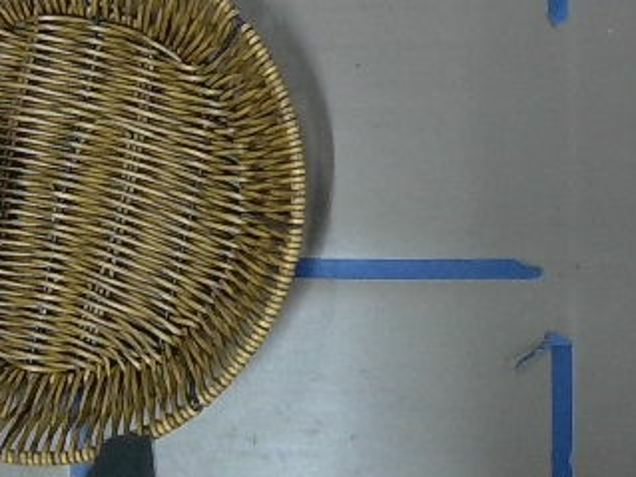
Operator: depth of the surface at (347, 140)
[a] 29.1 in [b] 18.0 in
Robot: b
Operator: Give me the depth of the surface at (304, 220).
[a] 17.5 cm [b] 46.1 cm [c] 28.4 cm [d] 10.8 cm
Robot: b
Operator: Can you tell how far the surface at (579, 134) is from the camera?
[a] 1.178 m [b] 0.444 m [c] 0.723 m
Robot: b
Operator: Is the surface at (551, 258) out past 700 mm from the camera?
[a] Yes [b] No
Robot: b
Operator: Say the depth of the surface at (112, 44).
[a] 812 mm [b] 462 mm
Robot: b
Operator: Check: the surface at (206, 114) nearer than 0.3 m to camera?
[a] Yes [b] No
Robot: b
